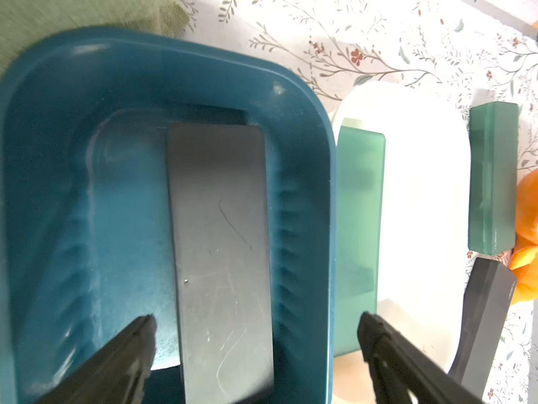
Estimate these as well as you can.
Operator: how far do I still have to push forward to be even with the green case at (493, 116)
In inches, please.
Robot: Roughly 10 inches.
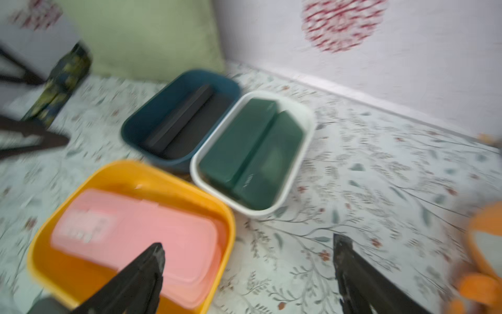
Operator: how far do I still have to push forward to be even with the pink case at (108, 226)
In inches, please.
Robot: Roughly 4 inches.
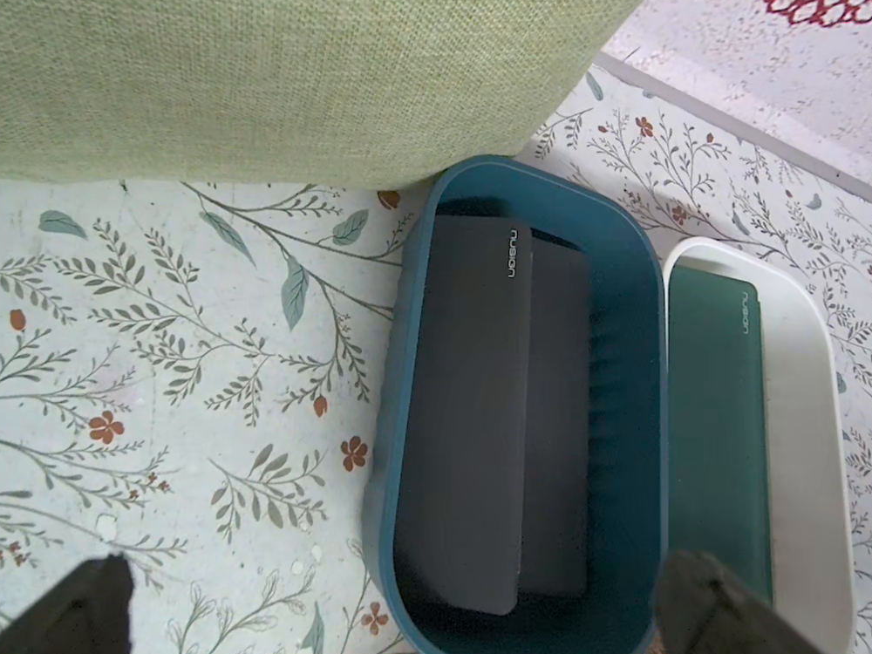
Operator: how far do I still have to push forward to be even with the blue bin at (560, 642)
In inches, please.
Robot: Roughly 5 inches.
